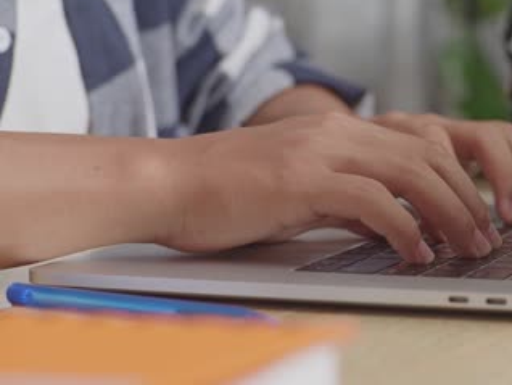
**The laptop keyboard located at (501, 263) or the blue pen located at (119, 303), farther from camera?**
the laptop keyboard

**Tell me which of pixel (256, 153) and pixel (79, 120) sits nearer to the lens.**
pixel (256, 153)

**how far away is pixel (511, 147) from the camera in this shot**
about 114.4 centimetres

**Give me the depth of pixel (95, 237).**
about 95.7 centimetres

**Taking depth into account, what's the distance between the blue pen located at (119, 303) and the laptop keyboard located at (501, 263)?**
about 20.9 centimetres

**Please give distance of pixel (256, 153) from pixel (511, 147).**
about 21.3 centimetres

